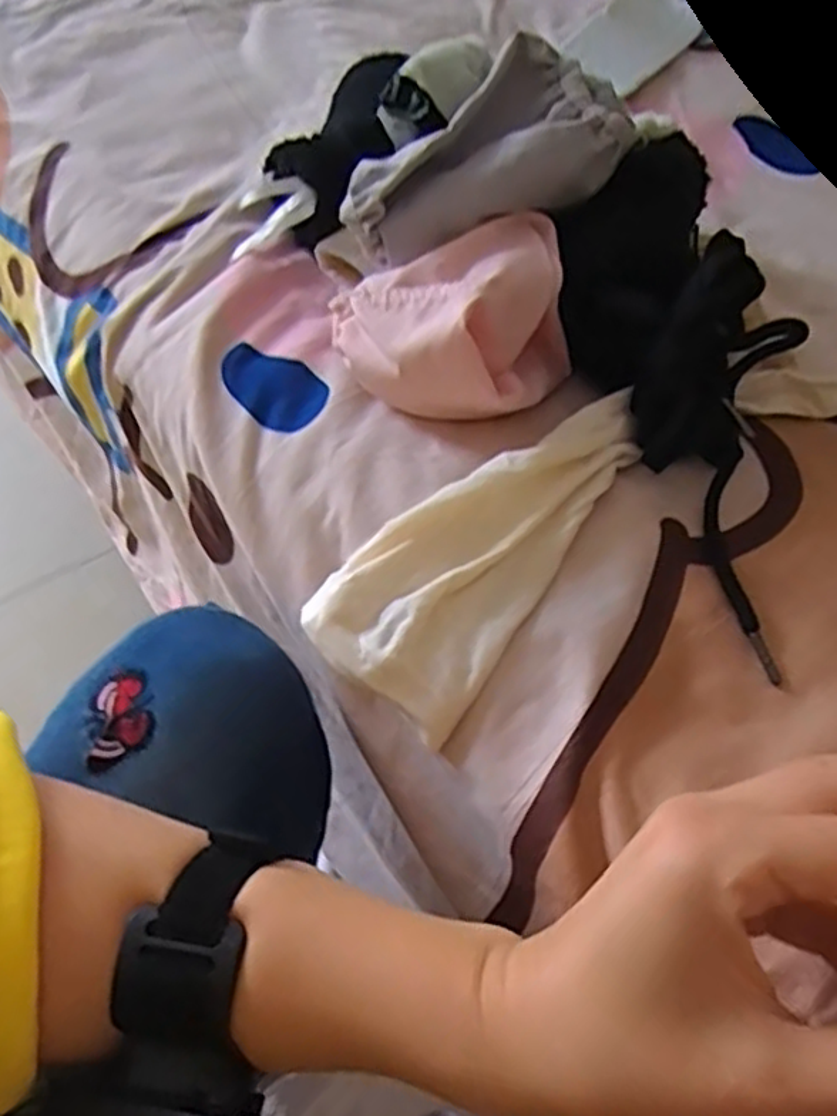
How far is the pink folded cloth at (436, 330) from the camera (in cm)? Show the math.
Edge pixels: (331, 322), (561, 324)
Actual size ≈ 10.6 cm
Size in pixels = √((561 − 331)² + (324 − 322)²) = 230 px
Focal length ≈ 840 px
Depth = focal length × actual size / size in pixels = 840 × 10.6 / 230 = 38.7 cm
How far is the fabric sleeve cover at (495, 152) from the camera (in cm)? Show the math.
Edge pixels: (318, 247), (634, 133)
Actual size ≈ 15.9 cm
Size in pixels = √((634 − 318)² + (247 − 133)²) = 336 px
Depth = focal length × actual size / size in pixels = 840 × 15.9 / 336 = 39.8 cm
